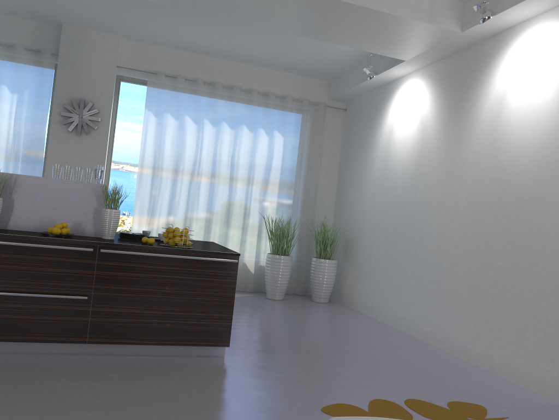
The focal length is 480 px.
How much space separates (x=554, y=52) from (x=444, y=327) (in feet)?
9.14

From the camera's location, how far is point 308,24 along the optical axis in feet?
16.5

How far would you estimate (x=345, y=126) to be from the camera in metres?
7.91

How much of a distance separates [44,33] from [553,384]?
7.15 meters

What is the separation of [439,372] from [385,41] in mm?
3396

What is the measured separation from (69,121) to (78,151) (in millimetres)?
423

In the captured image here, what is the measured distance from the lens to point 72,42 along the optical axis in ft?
21.7

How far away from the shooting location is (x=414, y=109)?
19.8ft

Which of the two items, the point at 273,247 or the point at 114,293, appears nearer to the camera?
the point at 114,293

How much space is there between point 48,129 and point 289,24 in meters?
3.84

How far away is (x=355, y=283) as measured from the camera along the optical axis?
702cm

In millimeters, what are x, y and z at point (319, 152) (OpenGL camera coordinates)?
(647, 920, -7810)

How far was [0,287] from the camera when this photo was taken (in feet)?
11.2

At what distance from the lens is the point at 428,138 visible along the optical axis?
5.66 meters

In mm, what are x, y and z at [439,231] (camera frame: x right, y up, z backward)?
(1747, -235, -5279)

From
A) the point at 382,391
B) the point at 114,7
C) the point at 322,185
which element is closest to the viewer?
the point at 382,391

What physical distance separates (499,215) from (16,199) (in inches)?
164

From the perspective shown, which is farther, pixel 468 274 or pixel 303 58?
pixel 303 58

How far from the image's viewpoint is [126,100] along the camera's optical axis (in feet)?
23.3

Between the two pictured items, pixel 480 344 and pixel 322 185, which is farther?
pixel 322 185

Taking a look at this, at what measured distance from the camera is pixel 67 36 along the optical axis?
6599 mm

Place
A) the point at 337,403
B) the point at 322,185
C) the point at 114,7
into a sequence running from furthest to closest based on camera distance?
1. the point at 322,185
2. the point at 114,7
3. the point at 337,403

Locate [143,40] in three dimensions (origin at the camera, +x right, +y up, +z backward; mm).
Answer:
(-1937, 2420, -6911)
